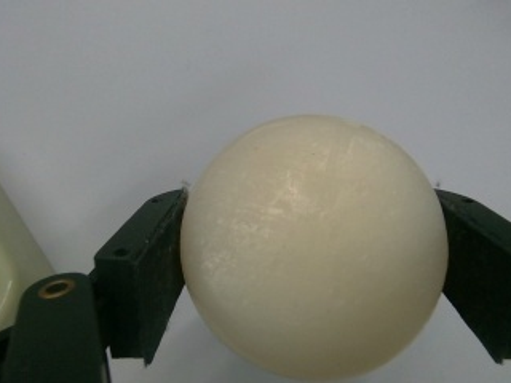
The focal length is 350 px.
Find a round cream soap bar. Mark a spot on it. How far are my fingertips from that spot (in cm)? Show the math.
Where the fingertips would meet: at (301, 211), depth ≈ 11.2 cm
Round cream soap bar: at (315, 248), depth ≈ 7.2 cm
Ahead = object depth - fingertip depth = 7.2 - 11.2 = -4.0 cm
Right of the fingertips ≈ -0.1 cm
Down from the fingertips ≈ 0.5 cm
Distance = √(ahead² + right² + down²) = √((-4.0)² + (-0.1)² + 0.5²) = 4.0 cm
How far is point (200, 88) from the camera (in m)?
0.22
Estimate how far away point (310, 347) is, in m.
0.07
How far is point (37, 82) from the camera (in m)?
0.22
